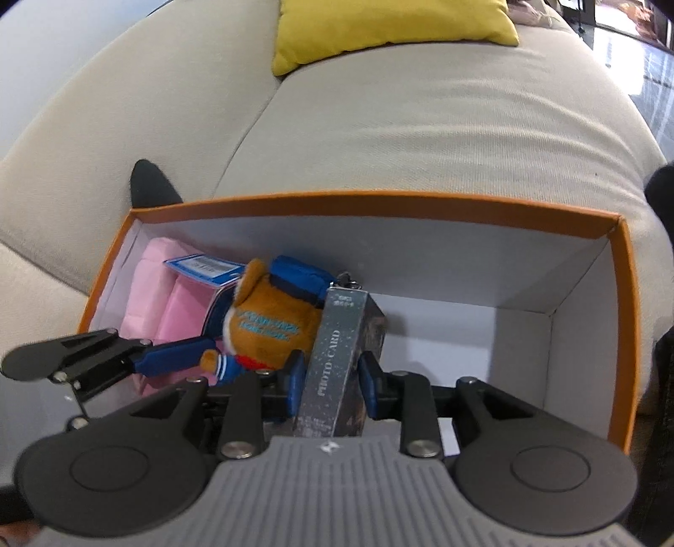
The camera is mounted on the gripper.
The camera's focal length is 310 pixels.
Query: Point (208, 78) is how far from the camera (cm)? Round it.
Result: 38
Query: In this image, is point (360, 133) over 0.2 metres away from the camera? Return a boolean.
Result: True
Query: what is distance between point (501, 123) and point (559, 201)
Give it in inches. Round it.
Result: 4
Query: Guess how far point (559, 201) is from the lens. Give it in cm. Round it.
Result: 21
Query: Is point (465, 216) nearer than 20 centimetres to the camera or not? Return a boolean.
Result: True
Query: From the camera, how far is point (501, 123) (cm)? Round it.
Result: 26
